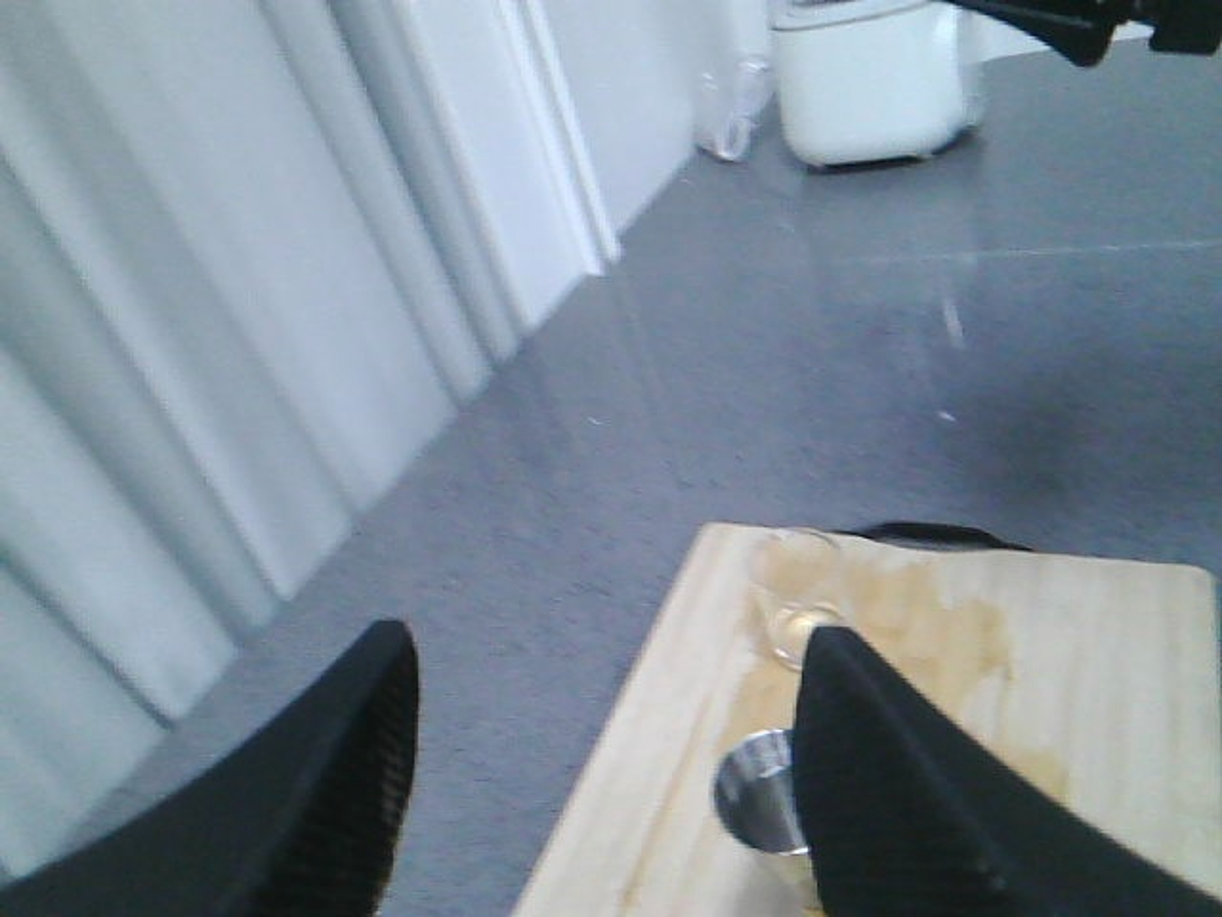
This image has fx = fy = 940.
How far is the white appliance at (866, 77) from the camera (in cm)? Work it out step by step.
Real span ≈ 21.7 cm
Opposite edges: (777, 85), (979, 67)
Apparent span = √((979 - 777)² + (85 - 67)²) = 203 px
Depth = focal length · real span / apparent span = 940 · 21.7 / 203 = 100.5 cm
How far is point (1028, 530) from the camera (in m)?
0.56
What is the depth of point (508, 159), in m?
0.94
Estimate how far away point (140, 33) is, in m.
0.61
